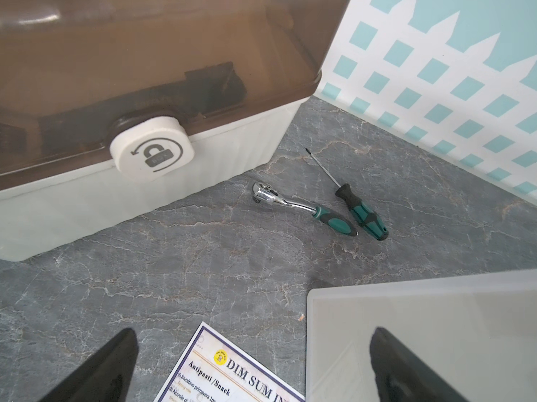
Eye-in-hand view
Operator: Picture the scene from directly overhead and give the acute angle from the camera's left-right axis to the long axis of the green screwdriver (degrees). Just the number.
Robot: 50
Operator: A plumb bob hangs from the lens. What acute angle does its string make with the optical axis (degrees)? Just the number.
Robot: 30
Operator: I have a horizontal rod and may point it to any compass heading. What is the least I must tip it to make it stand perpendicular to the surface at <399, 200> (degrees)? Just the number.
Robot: 90
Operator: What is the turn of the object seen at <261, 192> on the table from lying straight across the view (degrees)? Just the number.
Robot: 14
